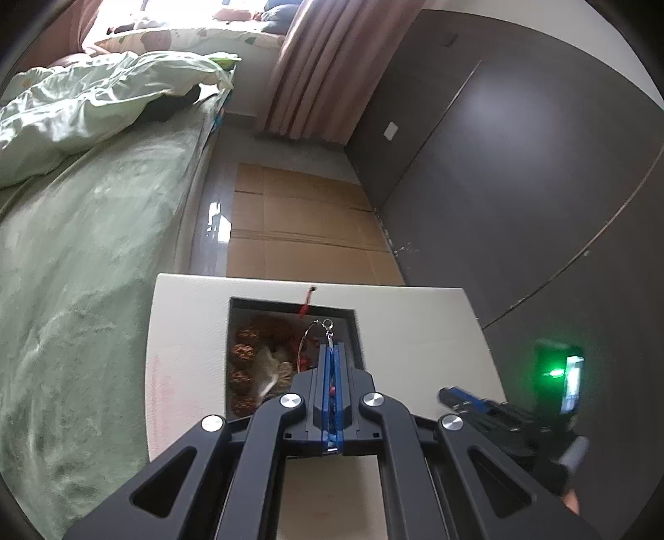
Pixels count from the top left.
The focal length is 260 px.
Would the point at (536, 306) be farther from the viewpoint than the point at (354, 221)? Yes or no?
no
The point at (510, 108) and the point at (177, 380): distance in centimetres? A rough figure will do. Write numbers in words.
one hundred four centimetres
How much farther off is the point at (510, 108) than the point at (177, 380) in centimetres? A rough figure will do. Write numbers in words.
thirty-five centimetres
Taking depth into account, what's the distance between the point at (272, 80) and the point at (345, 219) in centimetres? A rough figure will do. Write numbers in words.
eighty-nine centimetres
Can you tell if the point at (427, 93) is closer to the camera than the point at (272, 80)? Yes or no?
yes
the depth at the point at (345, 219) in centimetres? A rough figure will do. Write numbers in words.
one hundred fifteen centimetres
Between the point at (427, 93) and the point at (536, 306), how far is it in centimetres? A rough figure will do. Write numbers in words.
one hundred centimetres
